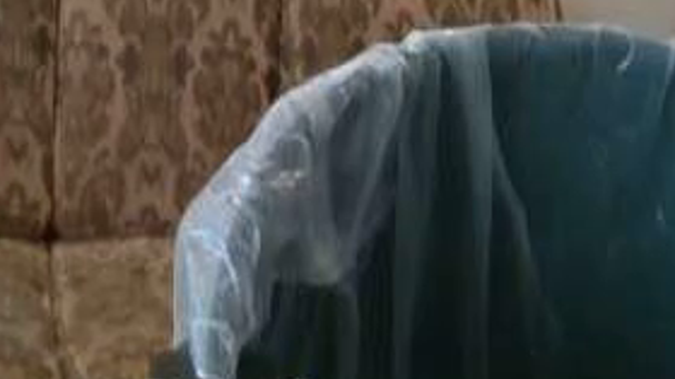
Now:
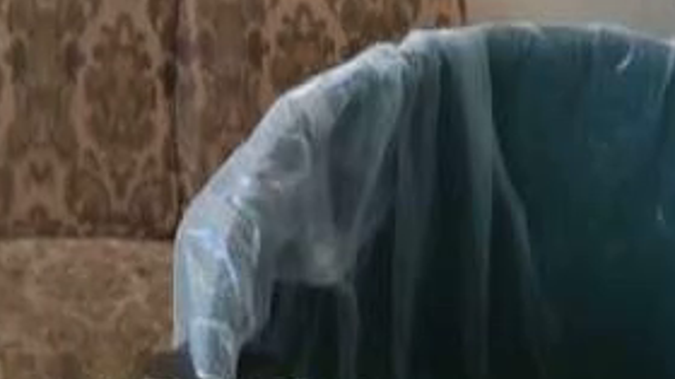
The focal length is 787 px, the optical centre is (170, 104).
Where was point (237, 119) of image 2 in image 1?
hidden
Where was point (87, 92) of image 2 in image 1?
[196, 96]
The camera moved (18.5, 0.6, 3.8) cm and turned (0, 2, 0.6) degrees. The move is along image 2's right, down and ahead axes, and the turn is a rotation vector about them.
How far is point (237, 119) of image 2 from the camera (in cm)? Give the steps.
Same point in image 1: hidden, so can't triangulate
Depth by eye ≈ 182.9 cm
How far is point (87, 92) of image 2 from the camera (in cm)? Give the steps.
Same point in image 1: (196, 96)
Lens distortion: small
With the camera's turn undone = (196, 96) rotated by (0, -2, -0.6) degrees = (168, 96)
Shift in x = 168 - 87 = 81 px
Pixels from centre = 168 - 170 = -2 px
Depth = (focal length · move right - pixels from centre · move ahead) / shift = (787 · 18.5 - (-2) · 3.8) / 81 = (14559.5 - (-7.6)) / 81 = 14567.1 / 81 = 179.8 cm
